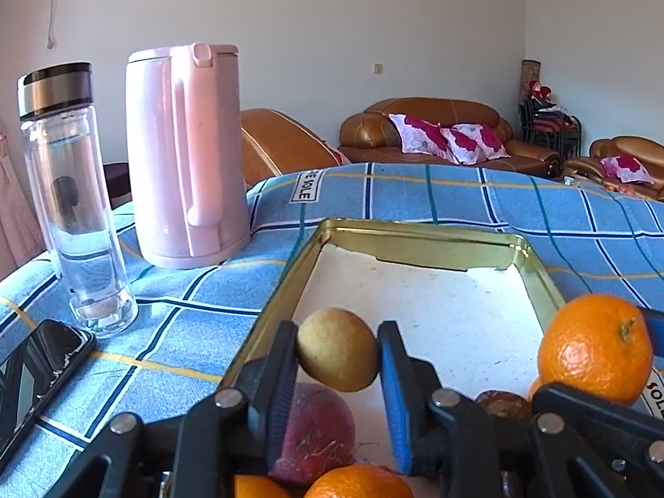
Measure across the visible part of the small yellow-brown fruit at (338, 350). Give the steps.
Actual size ≈ 2.7 cm
Edges: (338, 308), (338, 391)
Size in pixels = 391 - 308 = 83 px
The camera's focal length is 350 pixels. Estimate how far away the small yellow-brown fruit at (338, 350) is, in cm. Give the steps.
Depth = focal length × actual size / size in pixels = 350 × 2.7 / 83 = 11.4 cm
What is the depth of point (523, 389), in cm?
19.2
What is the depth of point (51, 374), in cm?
18.1
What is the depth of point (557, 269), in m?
0.330
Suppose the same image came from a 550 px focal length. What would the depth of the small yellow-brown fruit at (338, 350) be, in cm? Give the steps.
Depth = focal length × actual size / size in pixels = 550 × 2.7 / 83 = 17.9 cm
